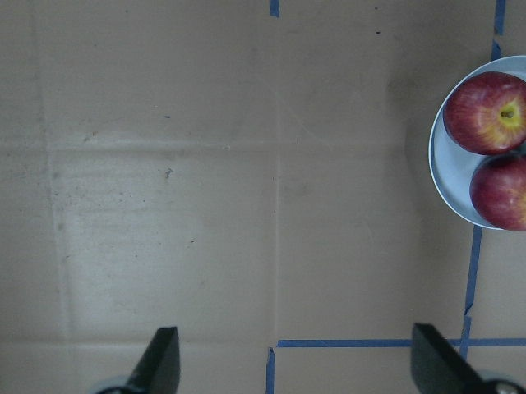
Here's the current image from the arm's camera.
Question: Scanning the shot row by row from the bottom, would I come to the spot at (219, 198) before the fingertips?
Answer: no

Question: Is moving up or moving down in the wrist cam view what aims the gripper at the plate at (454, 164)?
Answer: up

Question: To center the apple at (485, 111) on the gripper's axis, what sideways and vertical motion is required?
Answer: right: 185 millimeters, up: 117 millimeters

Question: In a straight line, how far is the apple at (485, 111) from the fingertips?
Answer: 295 millimeters

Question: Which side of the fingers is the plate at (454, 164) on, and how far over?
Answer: right: 191 millimeters

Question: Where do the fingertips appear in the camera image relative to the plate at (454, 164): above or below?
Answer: below

